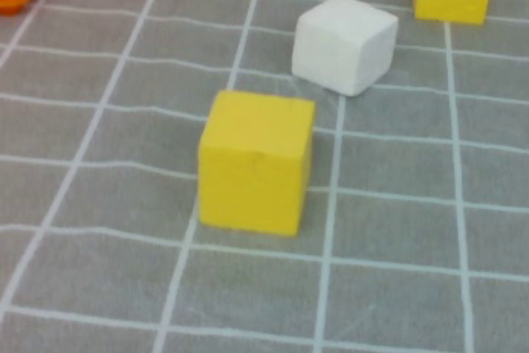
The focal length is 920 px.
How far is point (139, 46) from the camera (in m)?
0.421
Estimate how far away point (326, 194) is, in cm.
35.5
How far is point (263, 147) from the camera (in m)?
0.314
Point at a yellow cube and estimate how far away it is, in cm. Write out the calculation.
Position in the image: (256, 142)
Endpoints: (245, 230), (263, 95)
Size in pixels = √((263 - 245)² + (230 - 95)²) = 136 px
True size ≈ 4.9 cm
Depth = focal length × true size / size in pixels = 920 × 4.9 / 136 = 33.1 cm
